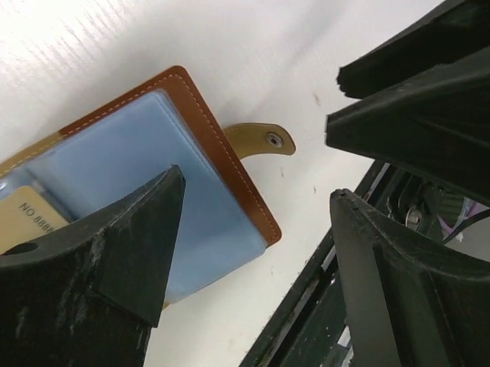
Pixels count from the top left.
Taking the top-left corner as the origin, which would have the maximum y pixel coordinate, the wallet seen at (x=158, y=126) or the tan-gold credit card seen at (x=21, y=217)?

The tan-gold credit card

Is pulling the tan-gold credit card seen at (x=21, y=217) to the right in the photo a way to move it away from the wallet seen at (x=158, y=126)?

No

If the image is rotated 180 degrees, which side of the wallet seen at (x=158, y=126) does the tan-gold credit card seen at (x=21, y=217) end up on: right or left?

Right

